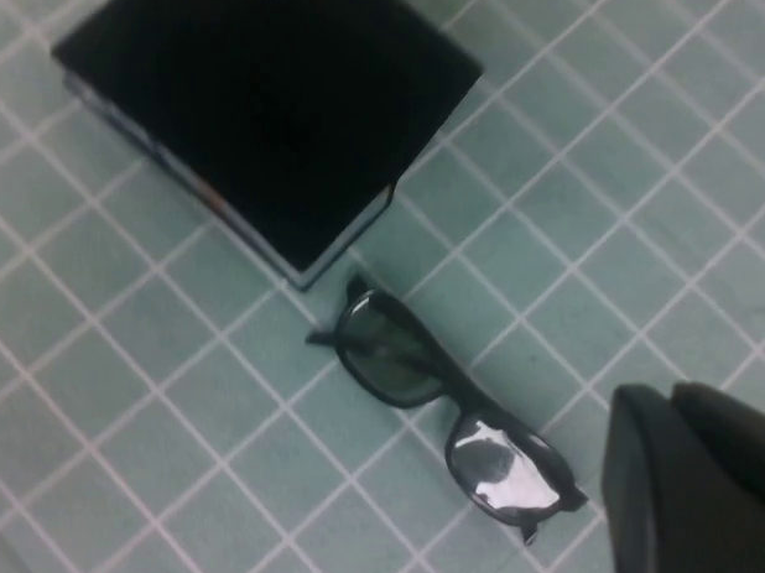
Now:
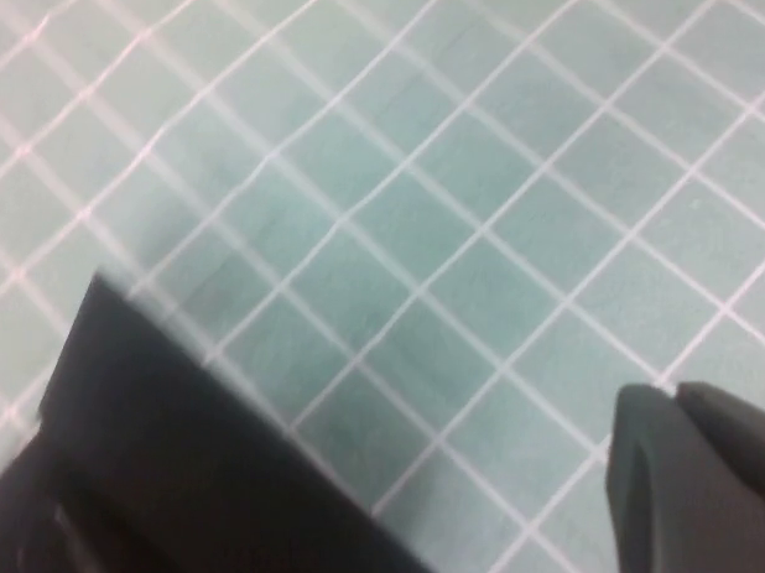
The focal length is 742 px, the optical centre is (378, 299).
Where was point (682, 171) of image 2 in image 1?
out of view
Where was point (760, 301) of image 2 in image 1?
out of view
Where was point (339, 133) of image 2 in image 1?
out of view
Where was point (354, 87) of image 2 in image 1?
out of view
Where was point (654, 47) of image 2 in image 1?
out of view
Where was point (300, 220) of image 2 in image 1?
out of view
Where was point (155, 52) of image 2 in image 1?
out of view
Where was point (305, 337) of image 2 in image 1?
out of view
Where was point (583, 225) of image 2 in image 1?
out of view
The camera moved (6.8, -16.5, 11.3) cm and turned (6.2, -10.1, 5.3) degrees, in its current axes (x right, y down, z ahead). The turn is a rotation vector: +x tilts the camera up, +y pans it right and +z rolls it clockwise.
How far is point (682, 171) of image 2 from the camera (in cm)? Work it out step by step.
Same point in image 1: out of view, so can't triangulate
Estimated depth ≈ 32.1 cm
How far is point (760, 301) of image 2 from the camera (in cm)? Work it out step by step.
Same point in image 1: out of view, so can't triangulate
Estimated depth ≈ 30.0 cm
